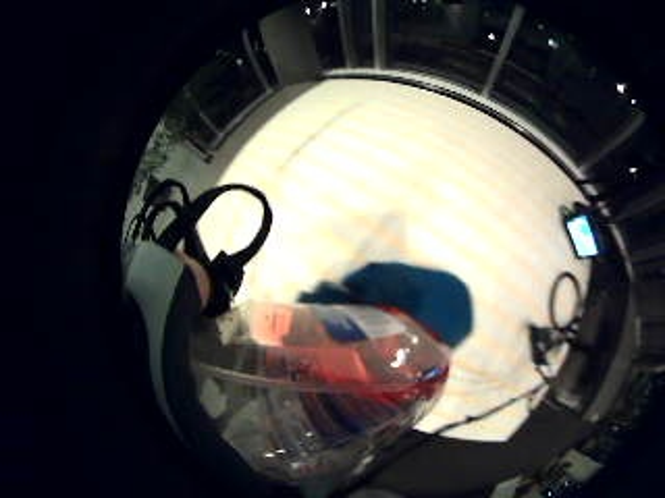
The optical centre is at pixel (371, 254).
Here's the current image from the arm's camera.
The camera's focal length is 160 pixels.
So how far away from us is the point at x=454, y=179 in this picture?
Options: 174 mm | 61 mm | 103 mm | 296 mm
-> 296 mm
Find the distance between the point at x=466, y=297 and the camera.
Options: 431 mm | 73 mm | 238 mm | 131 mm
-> 238 mm
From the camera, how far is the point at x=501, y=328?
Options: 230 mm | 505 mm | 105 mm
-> 230 mm
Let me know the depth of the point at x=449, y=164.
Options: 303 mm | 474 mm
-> 303 mm
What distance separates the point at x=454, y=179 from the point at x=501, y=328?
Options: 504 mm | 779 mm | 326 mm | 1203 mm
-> 326 mm
